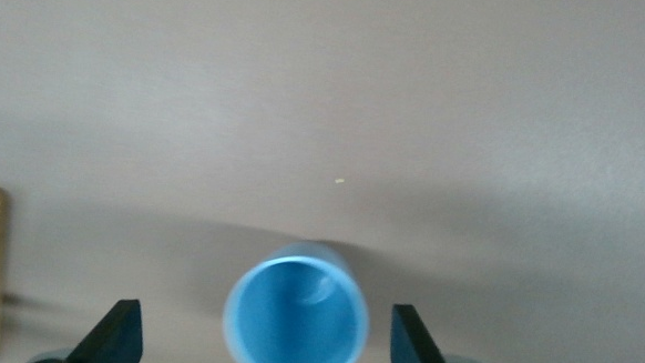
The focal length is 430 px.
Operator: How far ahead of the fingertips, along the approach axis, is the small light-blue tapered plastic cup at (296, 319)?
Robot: 16 cm
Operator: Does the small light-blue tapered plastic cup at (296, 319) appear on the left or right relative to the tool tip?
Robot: right
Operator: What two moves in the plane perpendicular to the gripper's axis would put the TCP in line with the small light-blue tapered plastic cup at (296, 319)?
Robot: 1 cm right, 7 cm down
